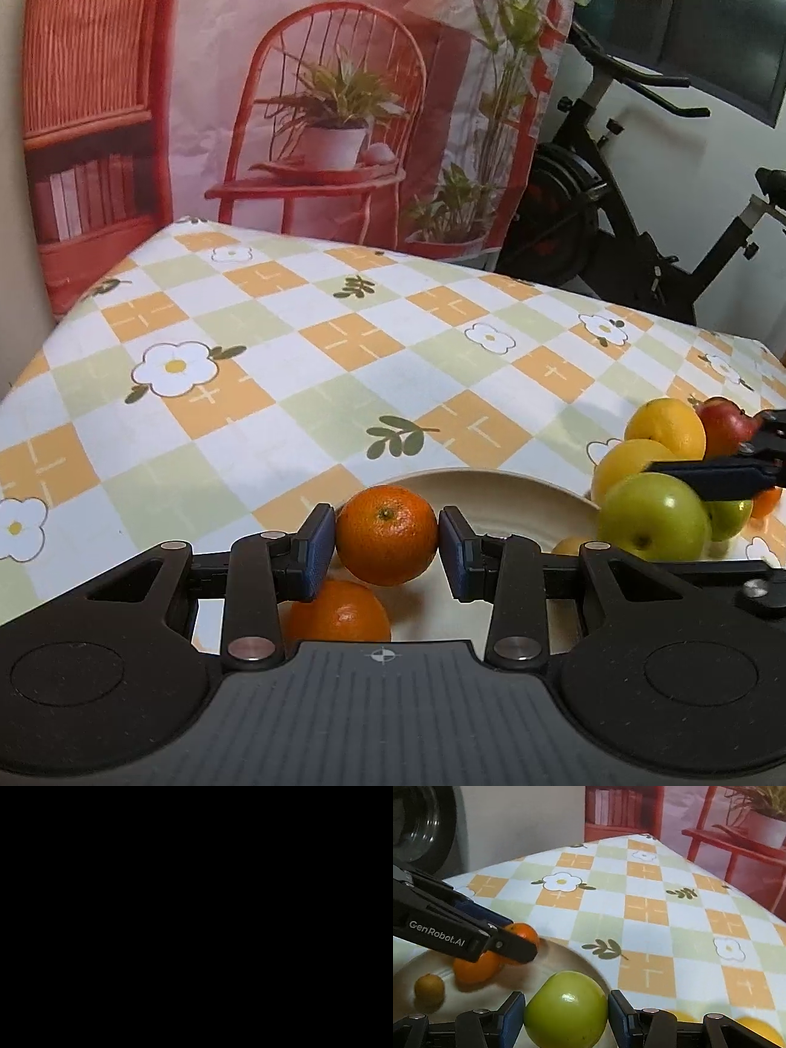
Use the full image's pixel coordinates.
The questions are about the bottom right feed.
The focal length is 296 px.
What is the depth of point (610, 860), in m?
0.471
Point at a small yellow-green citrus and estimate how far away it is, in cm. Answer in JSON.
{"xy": [429, 988], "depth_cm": 22.3}
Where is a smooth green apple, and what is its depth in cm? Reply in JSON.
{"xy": [566, 1014], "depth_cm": 12.3}
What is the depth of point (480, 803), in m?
1.155
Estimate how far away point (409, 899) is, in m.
0.141
